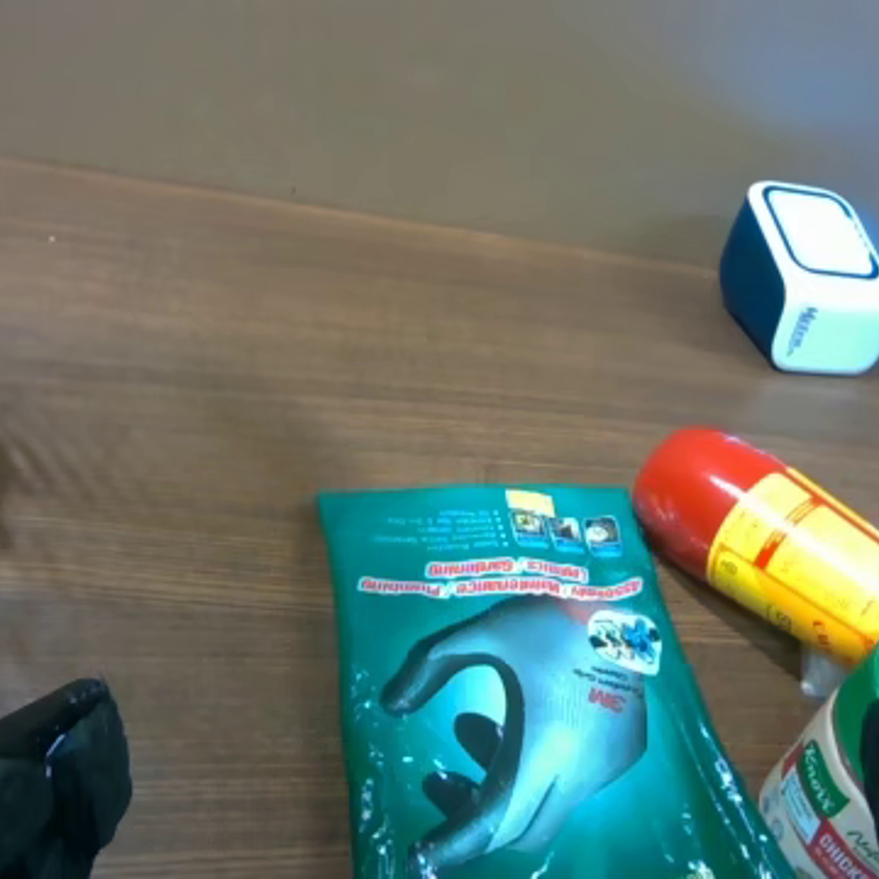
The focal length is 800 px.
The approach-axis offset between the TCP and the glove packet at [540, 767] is 4.1 in.
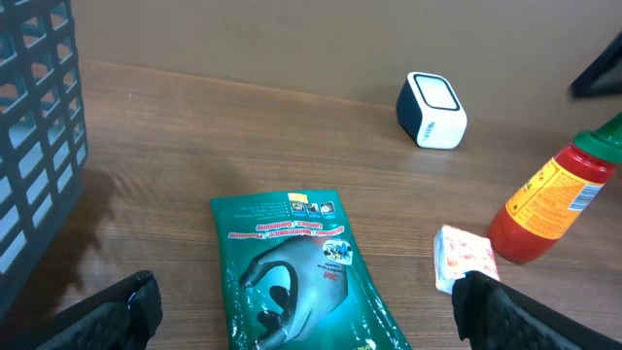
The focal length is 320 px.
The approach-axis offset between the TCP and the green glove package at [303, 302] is 4.1 in.
